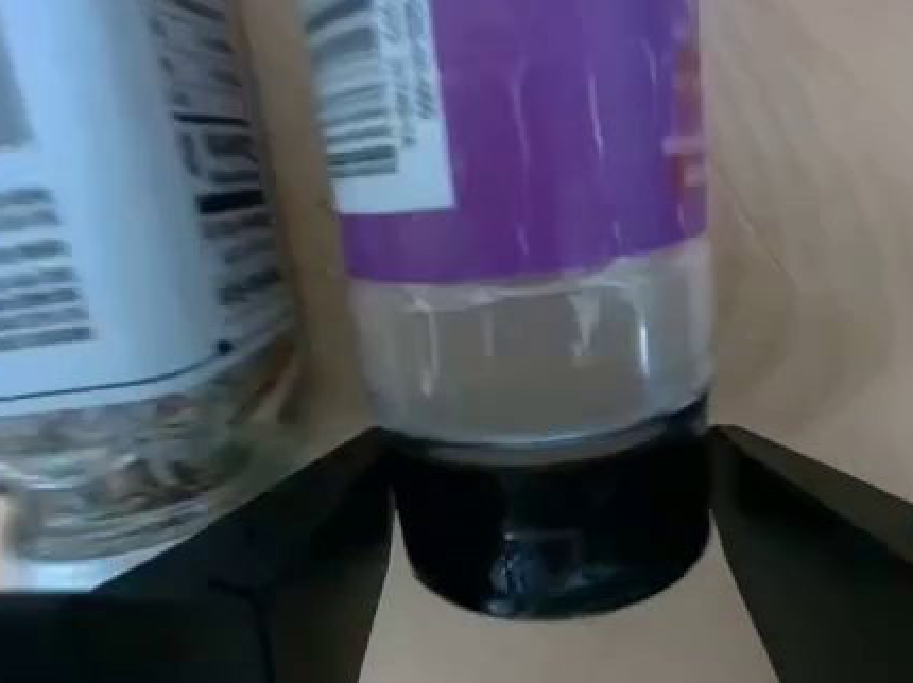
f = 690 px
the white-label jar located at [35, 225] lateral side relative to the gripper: Left.
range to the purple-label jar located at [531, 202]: 7 cm.
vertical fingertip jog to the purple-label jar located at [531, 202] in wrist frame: 4 cm up.
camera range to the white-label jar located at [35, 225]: 7 cm.
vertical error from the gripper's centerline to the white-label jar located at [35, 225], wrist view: 4 cm up.
